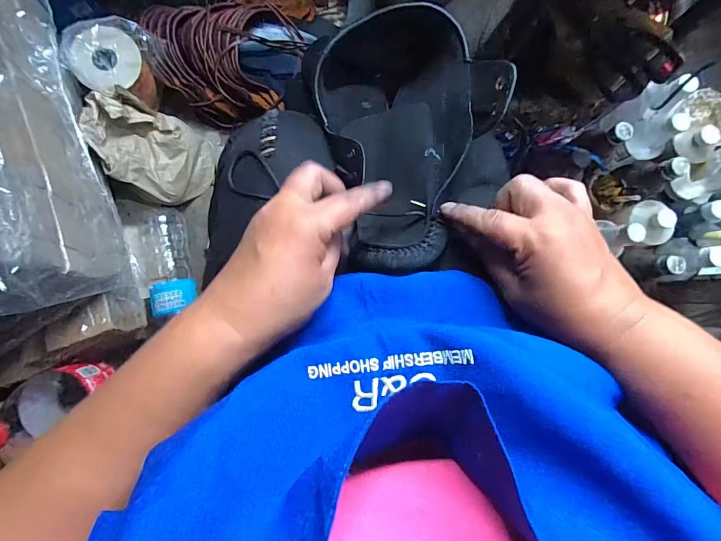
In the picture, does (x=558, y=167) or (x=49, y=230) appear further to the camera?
(x=558, y=167)

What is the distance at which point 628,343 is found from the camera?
0.243 metres

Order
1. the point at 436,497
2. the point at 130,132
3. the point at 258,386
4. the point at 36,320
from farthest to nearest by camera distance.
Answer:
the point at 130,132, the point at 36,320, the point at 258,386, the point at 436,497

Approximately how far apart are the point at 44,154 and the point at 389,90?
397 mm

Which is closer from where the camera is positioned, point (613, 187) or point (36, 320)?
point (36, 320)

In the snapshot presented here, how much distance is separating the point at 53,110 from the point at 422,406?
545 mm

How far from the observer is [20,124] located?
425mm

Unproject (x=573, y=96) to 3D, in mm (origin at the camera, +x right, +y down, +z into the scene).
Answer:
(263, -216, 490)

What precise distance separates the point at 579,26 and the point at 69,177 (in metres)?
0.633

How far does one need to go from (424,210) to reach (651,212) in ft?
1.733

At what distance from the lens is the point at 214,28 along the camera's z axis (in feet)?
2.165

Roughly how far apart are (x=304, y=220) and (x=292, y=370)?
86 millimetres

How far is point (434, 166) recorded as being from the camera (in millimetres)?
310

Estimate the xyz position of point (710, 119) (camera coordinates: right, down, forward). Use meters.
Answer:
(0.626, -0.271, 0.715)

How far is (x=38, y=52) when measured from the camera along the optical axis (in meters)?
0.463

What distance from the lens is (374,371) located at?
20.5 centimetres

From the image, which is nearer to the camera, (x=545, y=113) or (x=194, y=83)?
(x=545, y=113)

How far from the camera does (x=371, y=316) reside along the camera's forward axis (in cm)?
29.8

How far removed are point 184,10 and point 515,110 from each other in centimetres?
57.6

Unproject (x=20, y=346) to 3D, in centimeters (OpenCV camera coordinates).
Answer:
(-42.6, 9.4, 49.9)

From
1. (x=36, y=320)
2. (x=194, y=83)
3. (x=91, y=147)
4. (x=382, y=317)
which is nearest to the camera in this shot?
(x=382, y=317)

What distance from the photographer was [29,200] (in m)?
0.385

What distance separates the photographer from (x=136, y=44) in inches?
24.31
